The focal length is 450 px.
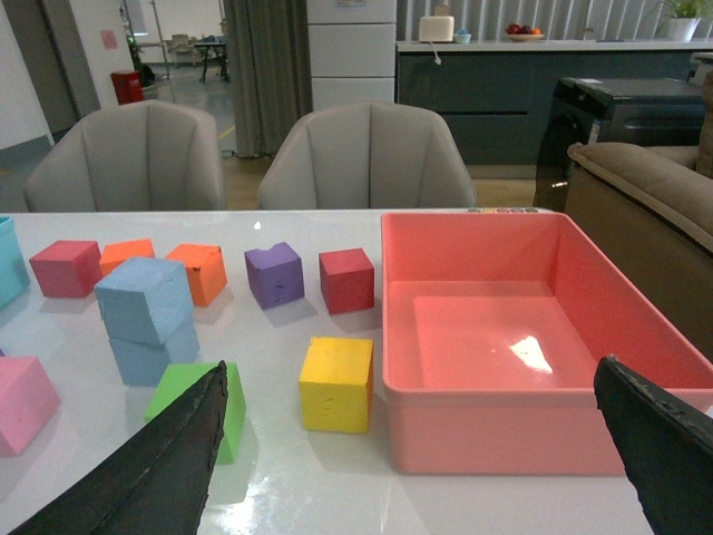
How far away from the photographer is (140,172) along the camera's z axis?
112.6cm

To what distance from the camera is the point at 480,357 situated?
495mm

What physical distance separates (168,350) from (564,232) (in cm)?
49.1

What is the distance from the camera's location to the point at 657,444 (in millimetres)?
80

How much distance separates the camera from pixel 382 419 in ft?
1.38

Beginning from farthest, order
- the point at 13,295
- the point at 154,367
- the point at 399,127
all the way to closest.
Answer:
the point at 399,127
the point at 13,295
the point at 154,367

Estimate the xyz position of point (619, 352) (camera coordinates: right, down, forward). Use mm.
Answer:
(260, 79, 436)

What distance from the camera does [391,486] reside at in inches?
14.34

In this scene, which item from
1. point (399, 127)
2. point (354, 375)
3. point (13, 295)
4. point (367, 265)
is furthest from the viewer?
point (399, 127)

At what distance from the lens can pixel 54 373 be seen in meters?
0.48

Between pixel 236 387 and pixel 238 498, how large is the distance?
0.09 meters

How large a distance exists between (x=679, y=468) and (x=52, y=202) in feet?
4.21

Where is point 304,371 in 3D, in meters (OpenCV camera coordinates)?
(-0.046, 0.086, 0.388)

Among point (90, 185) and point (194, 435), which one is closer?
point (194, 435)

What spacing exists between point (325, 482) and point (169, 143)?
977 mm

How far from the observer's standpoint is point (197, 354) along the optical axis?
0.51 metres

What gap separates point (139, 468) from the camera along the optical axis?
0.07 meters

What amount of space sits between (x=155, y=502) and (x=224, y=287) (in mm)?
585

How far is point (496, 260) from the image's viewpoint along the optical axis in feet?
2.00

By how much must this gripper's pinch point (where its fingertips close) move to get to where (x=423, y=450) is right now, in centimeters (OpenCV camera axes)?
(4.4, 11.7, 24.7)

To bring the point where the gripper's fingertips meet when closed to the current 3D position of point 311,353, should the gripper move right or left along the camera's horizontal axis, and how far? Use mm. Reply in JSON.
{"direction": "left", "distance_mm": 50}

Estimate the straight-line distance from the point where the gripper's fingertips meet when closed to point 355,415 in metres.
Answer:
0.31

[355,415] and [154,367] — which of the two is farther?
[154,367]

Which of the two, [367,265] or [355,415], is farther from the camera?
[367,265]

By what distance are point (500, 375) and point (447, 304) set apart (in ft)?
0.45

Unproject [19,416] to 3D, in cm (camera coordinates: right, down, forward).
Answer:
(-29.9, 12.7, 38.9)

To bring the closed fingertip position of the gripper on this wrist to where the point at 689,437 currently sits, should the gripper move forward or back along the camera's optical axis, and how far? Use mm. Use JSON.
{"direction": "back", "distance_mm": 27}
